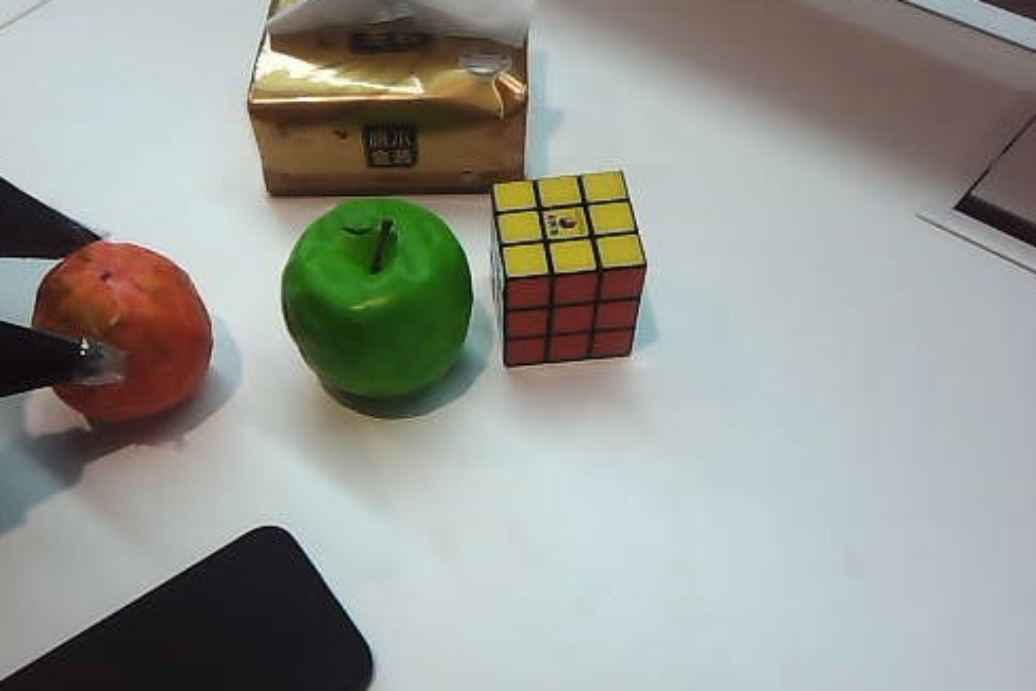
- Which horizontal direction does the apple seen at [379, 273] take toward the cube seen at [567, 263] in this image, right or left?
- right
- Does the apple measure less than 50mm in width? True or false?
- false
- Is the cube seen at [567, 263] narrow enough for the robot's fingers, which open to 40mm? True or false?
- false
